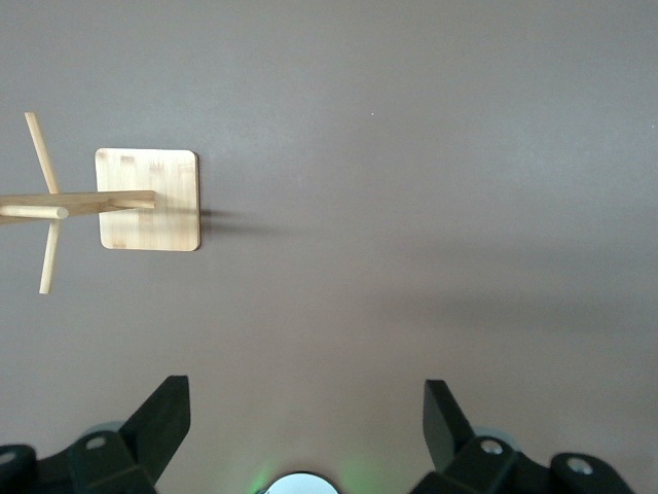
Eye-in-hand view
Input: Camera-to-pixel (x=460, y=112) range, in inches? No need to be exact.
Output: 24 inches
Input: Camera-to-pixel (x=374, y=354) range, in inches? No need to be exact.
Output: 27 inches
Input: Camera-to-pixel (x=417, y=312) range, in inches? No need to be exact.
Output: 26 inches
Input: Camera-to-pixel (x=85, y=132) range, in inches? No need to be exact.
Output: 25 inches
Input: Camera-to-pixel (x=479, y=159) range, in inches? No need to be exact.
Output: 24 inches
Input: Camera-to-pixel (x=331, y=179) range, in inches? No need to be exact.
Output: 25 inches
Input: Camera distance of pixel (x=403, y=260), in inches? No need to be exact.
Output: 26 inches
